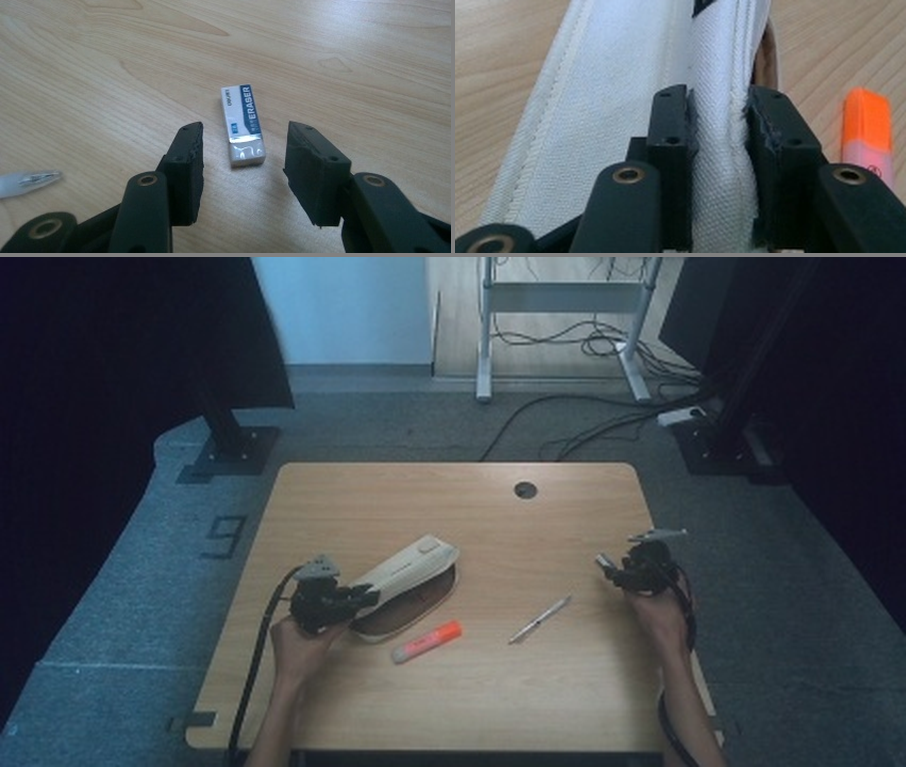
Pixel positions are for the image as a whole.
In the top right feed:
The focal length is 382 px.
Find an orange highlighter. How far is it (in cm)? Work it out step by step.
Pixel: (868, 132)
Edges: (842, 137), (891, 137)
Size in the image = 891 - 842 = 49 px
Actual size: about 2.5 cm
Distance from the camera = focal length * actual size / size in the image = 382 * 2.5 / 49 = 19.5 cm
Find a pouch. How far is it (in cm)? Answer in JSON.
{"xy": [655, 73], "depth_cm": 19.8}
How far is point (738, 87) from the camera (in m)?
0.112
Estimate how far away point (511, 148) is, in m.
0.164
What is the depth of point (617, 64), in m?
0.199
